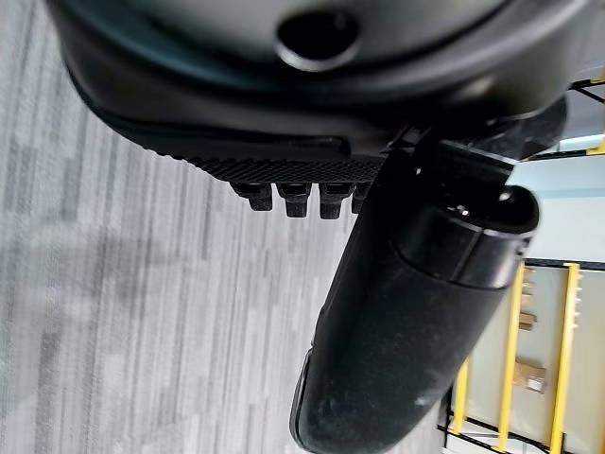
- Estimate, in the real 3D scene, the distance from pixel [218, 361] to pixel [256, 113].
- 32.3 inches
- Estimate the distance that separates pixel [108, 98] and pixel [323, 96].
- 1.9 inches
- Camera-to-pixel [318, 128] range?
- 2.6 inches
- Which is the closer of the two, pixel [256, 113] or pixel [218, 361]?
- pixel [256, 113]
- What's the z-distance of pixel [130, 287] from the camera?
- 22.5 inches
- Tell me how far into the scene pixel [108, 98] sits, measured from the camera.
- 2.5 inches
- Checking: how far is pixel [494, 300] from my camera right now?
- 2.4 inches
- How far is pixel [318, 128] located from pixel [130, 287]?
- 25.1 inches
